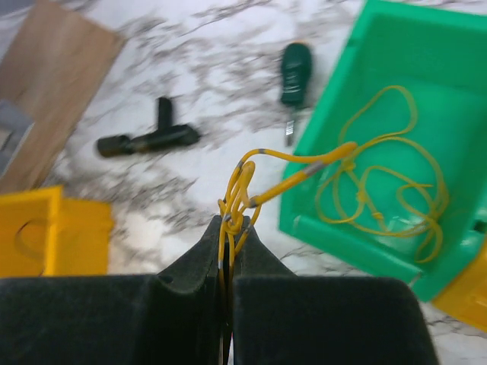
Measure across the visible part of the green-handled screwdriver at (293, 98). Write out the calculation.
True span ≈ 9.7 cm
Edge pixels: (289, 145), (298, 42)
Apparent span = √((298 − 289)² + (145 − 42)²) = 103 px
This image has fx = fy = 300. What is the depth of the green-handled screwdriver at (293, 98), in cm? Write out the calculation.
Depth = focal length × true span ÷ apparent span = 300 × 9.7 ÷ 103 = 28.3 cm
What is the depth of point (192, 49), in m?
0.362
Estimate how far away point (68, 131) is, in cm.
40.7
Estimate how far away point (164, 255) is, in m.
0.323
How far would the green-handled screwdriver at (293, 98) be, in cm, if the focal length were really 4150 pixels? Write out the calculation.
Depth = focal length × true span ÷ apparent span = 4150 × 9.7 ÷ 103 = 390.8 cm
